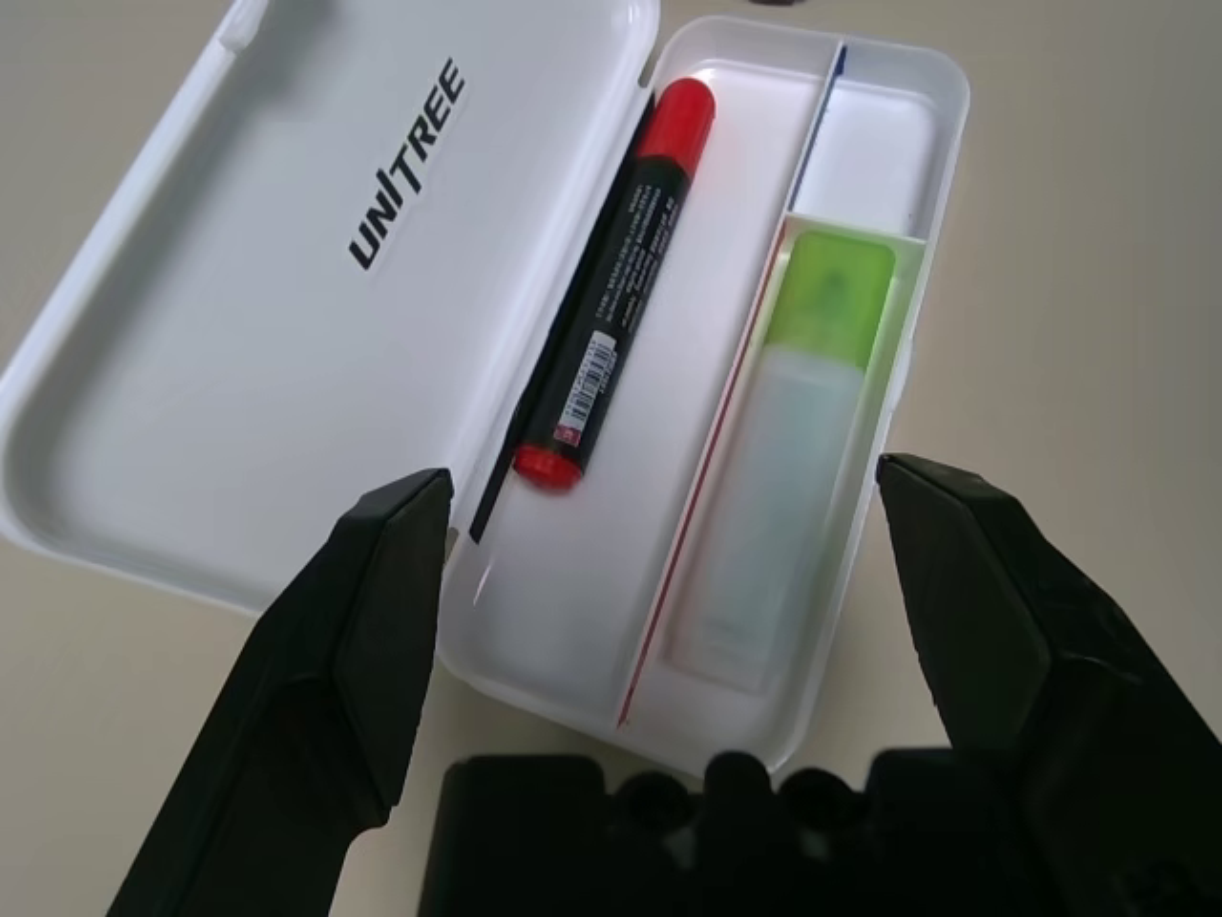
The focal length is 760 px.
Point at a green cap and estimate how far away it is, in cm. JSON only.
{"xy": [837, 276], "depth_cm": 18.7}
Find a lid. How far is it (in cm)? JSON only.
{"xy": [316, 323], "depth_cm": 15.1}
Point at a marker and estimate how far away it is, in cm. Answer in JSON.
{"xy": [566, 419], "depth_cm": 17.8}
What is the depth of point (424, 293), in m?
0.171
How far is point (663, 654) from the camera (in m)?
0.171
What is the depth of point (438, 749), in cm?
17.3
